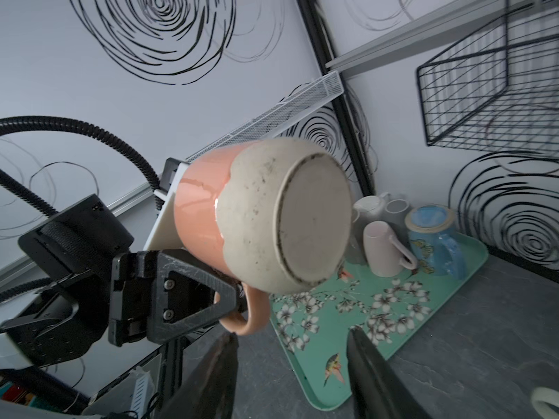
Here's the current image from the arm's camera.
<question>Estimate the true distance between pixel (535, 179) and pixel (455, 387).
[A] 13.3 inches
[B] 9.0 inches
[C] 6.1 inches</question>
<answer>[A]</answer>
<question>Estimate the true distance between pixel (49, 18) and pixel (503, 335).
[A] 37.2 inches
[B] 19.5 inches
[C] 5.3 inches
[D] 10.2 inches</question>
<answer>[A]</answer>
<question>Estimate the true distance between pixel (193, 387) and pixel (259, 387).
[A] 19.7 inches
[B] 33.2 inches</question>
<answer>[A]</answer>
<question>Could you estimate how far pixel (258, 295) is from the camera?
[A] 3.2 inches
[B] 1.7 inches
[C] 1.0 inches
[D] 5.8 inches</question>
<answer>[D]</answer>
<question>Please tell me the depth of pixel (503, 335) as seen from the camera.
[A] 25.8 inches
[B] 7.1 inches
[C] 13.6 inches
[D] 48.9 inches</question>
<answer>[C]</answer>
<question>Work out whether pixel (49, 18) or pixel (535, 179) is the more distant one.
[A] pixel (535, 179)
[B] pixel (49, 18)</question>
<answer>[B]</answer>
